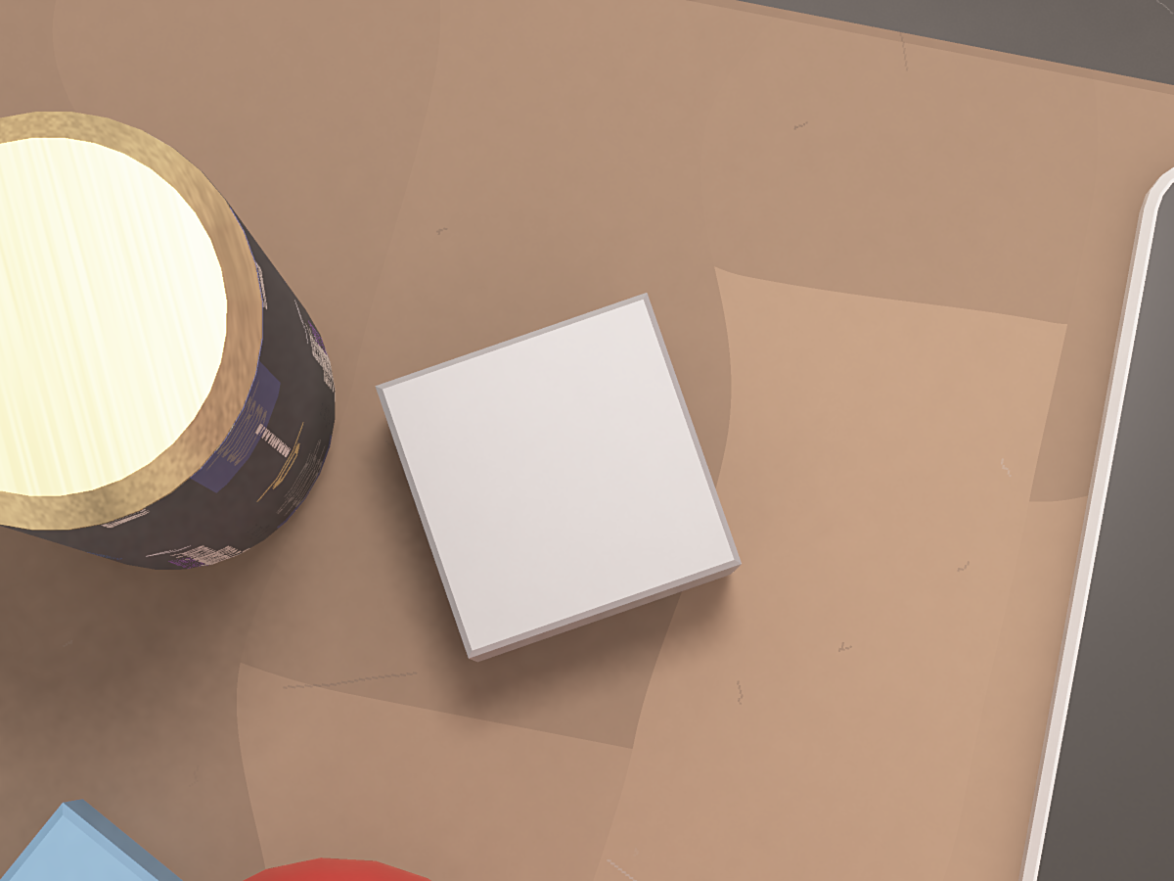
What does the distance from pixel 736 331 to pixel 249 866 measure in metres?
0.12

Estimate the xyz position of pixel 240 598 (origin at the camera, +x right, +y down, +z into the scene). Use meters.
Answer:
(-0.056, 0.026, 0.572)

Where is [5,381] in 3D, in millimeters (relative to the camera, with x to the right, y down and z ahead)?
(-72, -7, 440)

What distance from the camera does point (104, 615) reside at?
572 mm

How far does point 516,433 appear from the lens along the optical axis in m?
0.53

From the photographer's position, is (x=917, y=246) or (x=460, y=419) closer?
(x=460, y=419)

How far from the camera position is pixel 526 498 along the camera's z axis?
0.53 m

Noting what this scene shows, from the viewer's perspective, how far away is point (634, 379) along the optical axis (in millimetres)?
531

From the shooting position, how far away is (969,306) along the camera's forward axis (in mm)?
575

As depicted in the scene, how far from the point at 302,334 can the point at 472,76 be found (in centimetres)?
8.2

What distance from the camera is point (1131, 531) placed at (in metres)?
0.56

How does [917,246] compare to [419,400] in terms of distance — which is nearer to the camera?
[419,400]

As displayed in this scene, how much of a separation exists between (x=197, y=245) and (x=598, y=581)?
11.1cm

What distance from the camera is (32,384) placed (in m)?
0.44

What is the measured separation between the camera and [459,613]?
0.53 meters

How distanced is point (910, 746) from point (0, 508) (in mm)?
184

